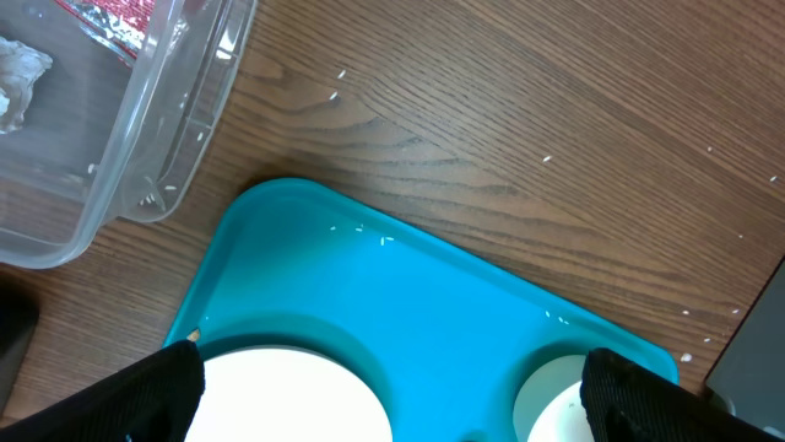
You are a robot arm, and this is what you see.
The gap between the jaw tips and the tissue located at (26,63) is about 26.8 centimeters.
The horizontal offset in the image from the tool tip to the pale disc located at (285,397) is 8.0 centimeters to the left.
In the wrist view, the vertical jog that puts the tool tip in line with the pale disc located at (285,397) is 17.2 centimeters down.
The approach depth from the fingertips to the pale disc located at (285,397) is about 13.5 centimeters.
